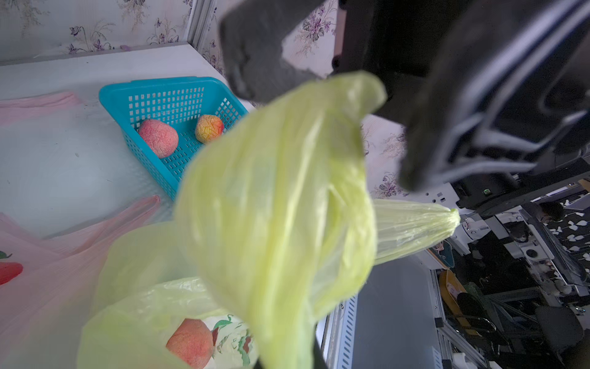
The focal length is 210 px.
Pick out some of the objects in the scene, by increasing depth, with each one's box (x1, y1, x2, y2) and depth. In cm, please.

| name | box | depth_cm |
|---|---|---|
| red peach | [137, 119, 179, 159] | 39.3 |
| blue plastic basket | [99, 77, 248, 200] | 45.7 |

